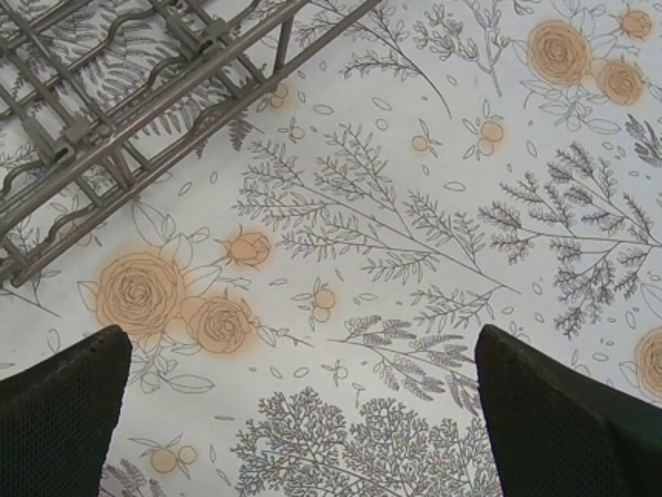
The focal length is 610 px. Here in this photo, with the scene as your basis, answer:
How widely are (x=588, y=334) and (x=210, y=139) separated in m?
0.222

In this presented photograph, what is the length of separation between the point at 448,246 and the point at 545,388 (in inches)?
8.44

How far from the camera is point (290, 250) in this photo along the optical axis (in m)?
0.300

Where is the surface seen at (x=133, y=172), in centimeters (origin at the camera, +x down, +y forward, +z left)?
(-3.6, 28.4, 9.4)

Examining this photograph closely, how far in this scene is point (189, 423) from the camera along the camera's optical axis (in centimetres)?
27.7

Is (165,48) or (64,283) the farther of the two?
(165,48)

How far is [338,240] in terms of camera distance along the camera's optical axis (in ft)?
1.003

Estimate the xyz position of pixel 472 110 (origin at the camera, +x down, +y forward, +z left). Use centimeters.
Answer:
(-7.5, 33.3, -7.6)

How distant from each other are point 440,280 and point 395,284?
24 millimetres

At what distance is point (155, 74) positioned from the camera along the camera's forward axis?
0.286 metres

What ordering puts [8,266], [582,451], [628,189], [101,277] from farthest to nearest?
[628,189] → [101,277] → [8,266] → [582,451]

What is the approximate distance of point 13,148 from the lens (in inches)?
10.98

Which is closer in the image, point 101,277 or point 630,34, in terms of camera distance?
point 101,277

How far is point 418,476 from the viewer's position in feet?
0.967

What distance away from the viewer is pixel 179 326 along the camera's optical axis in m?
0.283

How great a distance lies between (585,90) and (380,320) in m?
0.179

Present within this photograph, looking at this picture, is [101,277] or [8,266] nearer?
[8,266]

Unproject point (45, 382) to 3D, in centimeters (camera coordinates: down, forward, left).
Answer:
(2.3, 10.2, 5.0)

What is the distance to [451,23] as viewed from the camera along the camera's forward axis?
33.8 centimetres

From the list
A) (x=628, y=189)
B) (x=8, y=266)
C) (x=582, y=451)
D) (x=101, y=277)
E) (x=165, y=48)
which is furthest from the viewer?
(x=628, y=189)

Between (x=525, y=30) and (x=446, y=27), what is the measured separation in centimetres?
4.7

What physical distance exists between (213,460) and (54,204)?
0.141 m

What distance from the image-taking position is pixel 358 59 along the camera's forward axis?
1.062 ft
